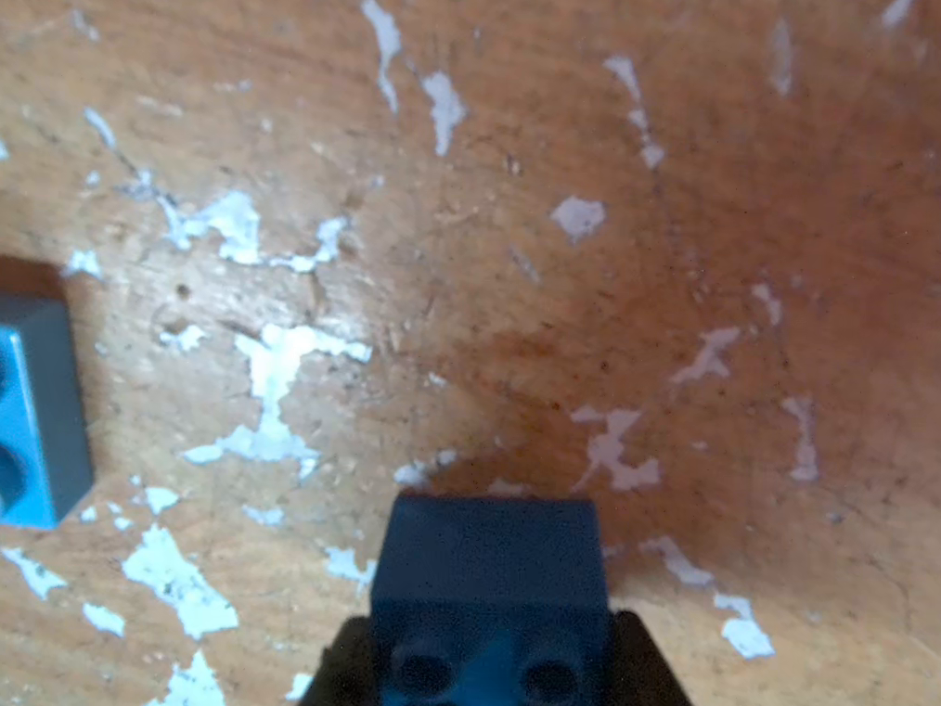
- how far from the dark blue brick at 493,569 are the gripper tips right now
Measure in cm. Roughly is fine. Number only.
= 2
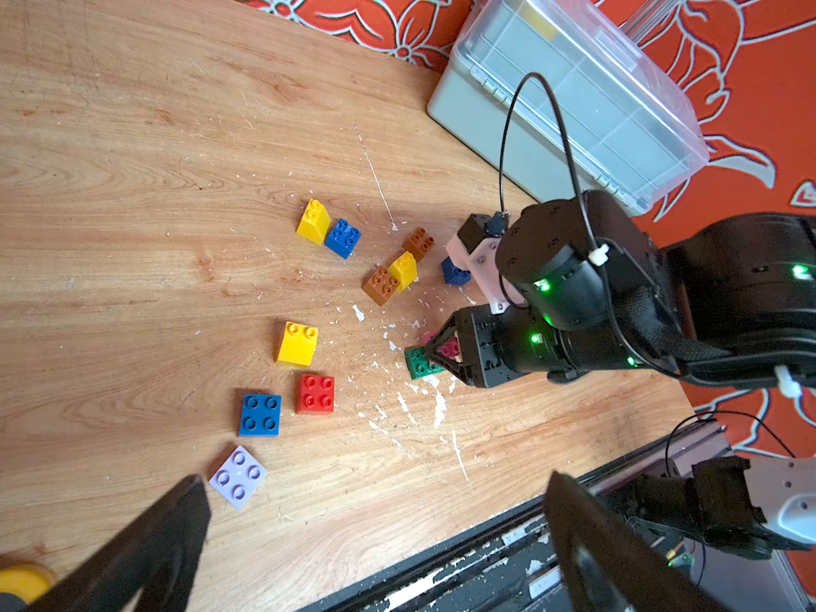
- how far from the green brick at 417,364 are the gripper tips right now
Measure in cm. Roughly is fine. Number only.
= 30
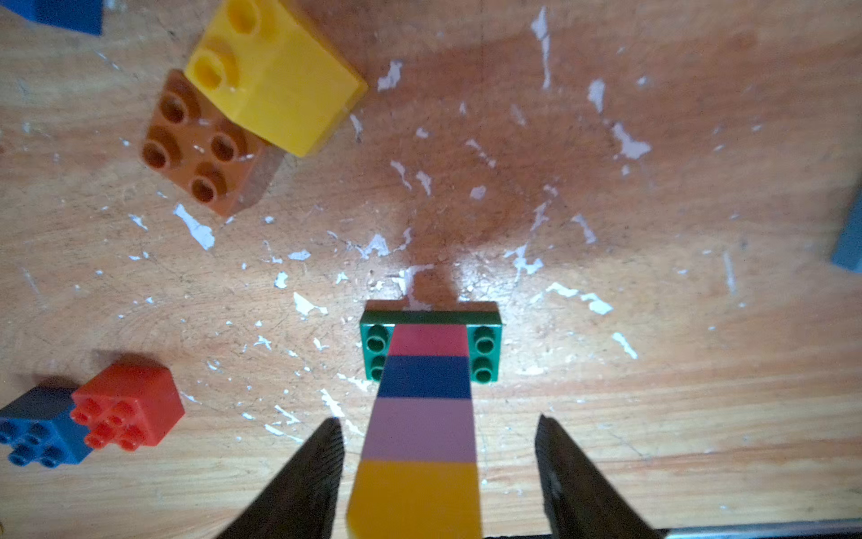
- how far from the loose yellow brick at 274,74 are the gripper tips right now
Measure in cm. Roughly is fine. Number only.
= 11
